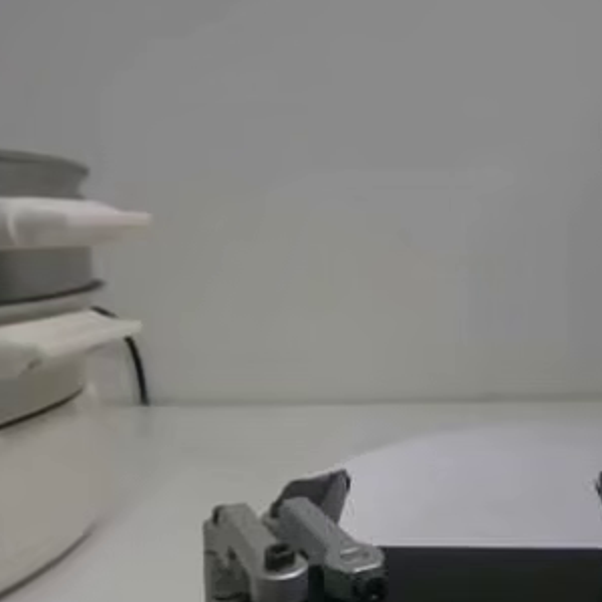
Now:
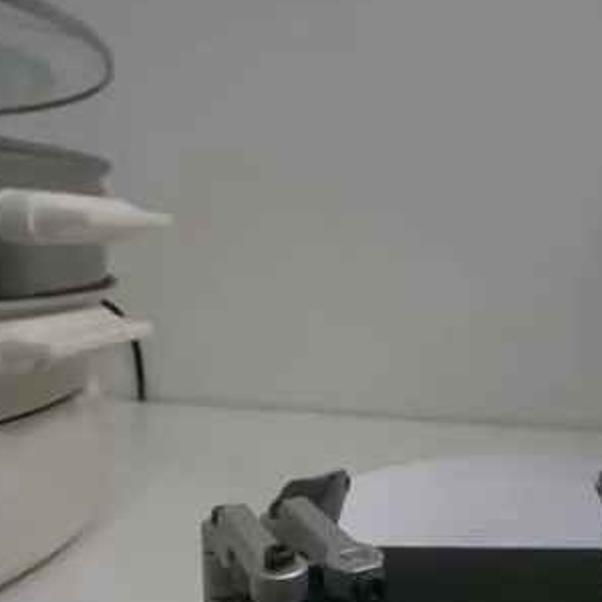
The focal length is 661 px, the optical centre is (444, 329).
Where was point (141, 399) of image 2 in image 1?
[144, 402]
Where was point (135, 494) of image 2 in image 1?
[142, 493]
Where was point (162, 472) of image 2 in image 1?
[166, 470]
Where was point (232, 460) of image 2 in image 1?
[235, 454]
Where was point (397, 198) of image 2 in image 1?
[380, 184]
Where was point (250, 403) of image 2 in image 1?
[251, 399]
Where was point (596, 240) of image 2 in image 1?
[581, 211]
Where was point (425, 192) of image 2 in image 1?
[407, 176]
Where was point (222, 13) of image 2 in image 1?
[191, 13]
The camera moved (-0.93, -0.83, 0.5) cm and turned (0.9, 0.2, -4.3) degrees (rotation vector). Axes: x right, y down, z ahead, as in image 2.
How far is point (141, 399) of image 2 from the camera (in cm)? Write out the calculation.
In image 1: (144, 402)
Lens distortion: small
Without the rotation = (144, 402) rotated by (-0.9, -0.2, 4.3) degrees = (136, 390)
Parallax in y = 390 - 399 = -9 px, too small to triangulate
Estimated depth: about 67.9 cm
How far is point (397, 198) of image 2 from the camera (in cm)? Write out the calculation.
In image 1: (380, 184)
Lens distortion: small
Without the rotation = (380, 184) rotated by (-0.9, -0.2, 4.3) degrees = (389, 190)
Parallax in x = 389 - 397 = -8 px, too small to triangulate
Estimated depth: about 63.4 cm
